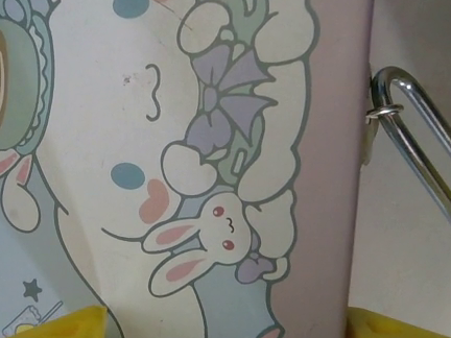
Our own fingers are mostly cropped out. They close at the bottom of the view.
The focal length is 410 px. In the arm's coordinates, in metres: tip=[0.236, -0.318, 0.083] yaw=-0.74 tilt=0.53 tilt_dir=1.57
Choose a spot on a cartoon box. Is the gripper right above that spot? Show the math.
Cartoon box: pixel (144, 137)
Spot straight below the gripper: (225, 328)
Error right in the picture ≈ -0.016 m
Error up in the picture ≈ 0.044 m
Picture right, in the arm's axes = (cos(yaw), sin(yaw)) = (cos(-0.74), sin(-0.74)) = (0.738, -0.674)
Picture up, in the arm's axes = (-sin(yaw), cos(yaw)) = (0.674, 0.738)
Move = error right * picture right + error up * picture up = -0.016 * (0.738, -0.674) + 0.044 * (0.674, 0.738) = (0.018, 0.043) m
Target = tip + move = (0.236, -0.318) + (0.018, 0.043) = (0.254, -0.275) m
Length of the move = sqrt(0.018^2 + 0.043^2) = 0.047 m
Lined up (within 0.02 m)? 0.047 >= 0.02, so no
